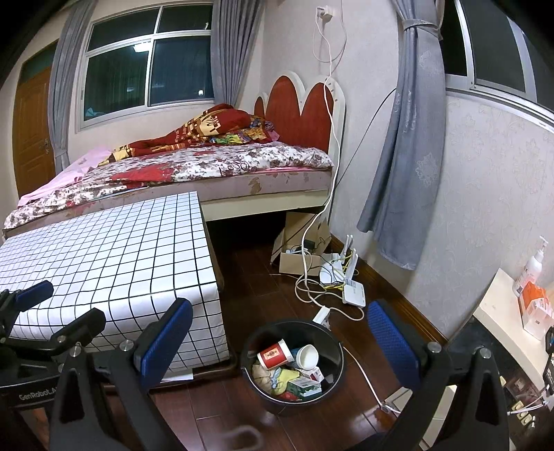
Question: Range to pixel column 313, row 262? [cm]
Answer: 101.0 cm.

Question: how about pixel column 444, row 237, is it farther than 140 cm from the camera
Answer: No.

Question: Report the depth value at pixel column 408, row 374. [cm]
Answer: 6.1 cm.

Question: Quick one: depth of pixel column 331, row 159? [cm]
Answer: 105.6 cm.

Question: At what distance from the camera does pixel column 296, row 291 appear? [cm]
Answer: 95.0 cm.

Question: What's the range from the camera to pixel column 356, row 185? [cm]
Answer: 100.4 cm.

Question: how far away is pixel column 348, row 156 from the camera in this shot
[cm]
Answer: 101.1 cm.

